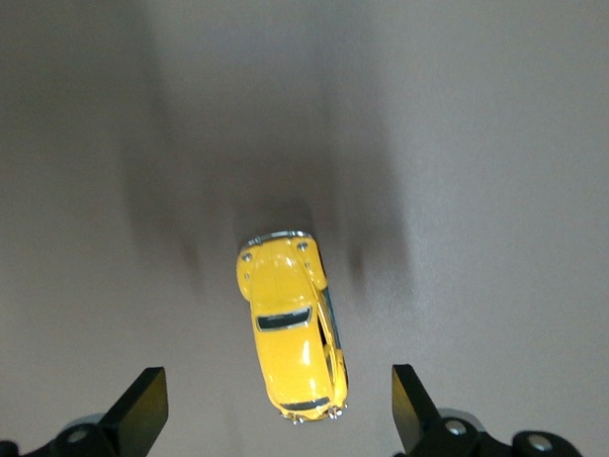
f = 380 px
Given the car located at <296, 363> and the surface at <137, 396>, return the one closer to the camera. the surface at <137, 396>
How far does the camera sit from the surface at <364, 122>? Roughly is fine. 20 centimeters
Estimate how far from the lens the surface at <106, 344> is. Roughly is fine. 24 centimeters
What's the depth of the surface at <254, 286> in this frame? Roughly is fine. 19 centimeters
Figure out whether the surface at <277, 450> or the surface at <520, 228> is nearer the camera. the surface at <520, 228>
